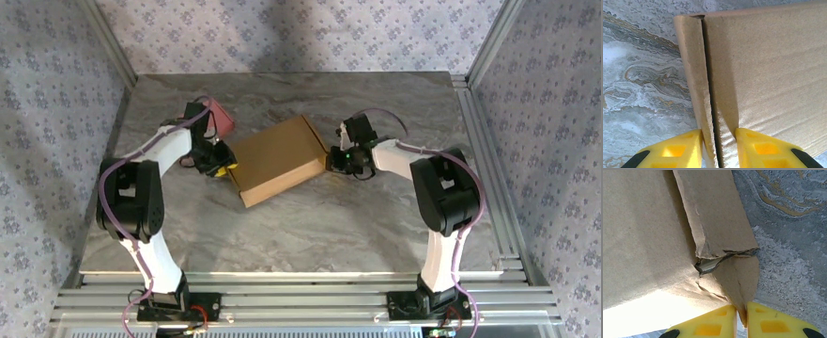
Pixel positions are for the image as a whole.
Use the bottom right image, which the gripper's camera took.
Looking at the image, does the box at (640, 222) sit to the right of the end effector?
No.
